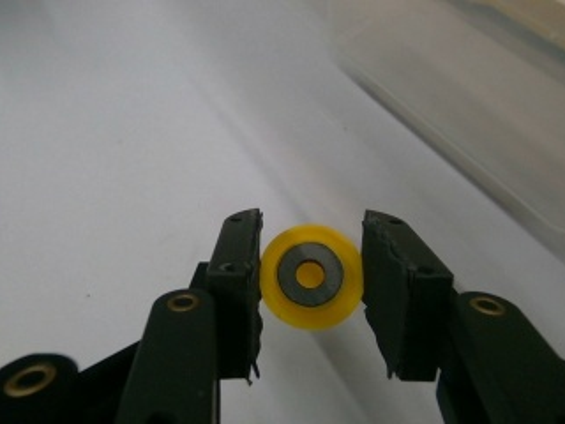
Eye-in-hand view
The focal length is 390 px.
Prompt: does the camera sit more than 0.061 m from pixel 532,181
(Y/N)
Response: Y

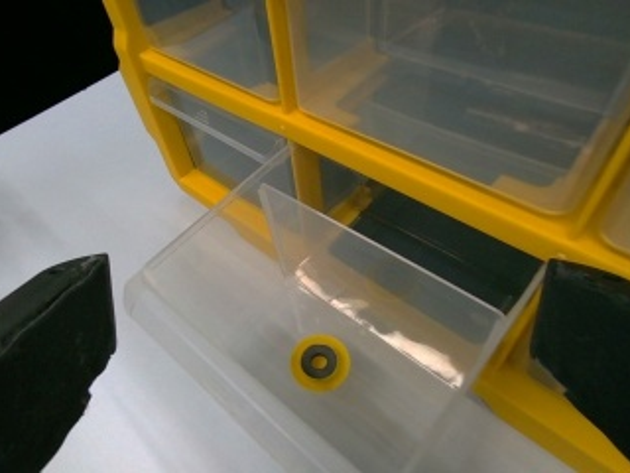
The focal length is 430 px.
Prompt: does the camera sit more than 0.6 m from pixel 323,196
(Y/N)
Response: N

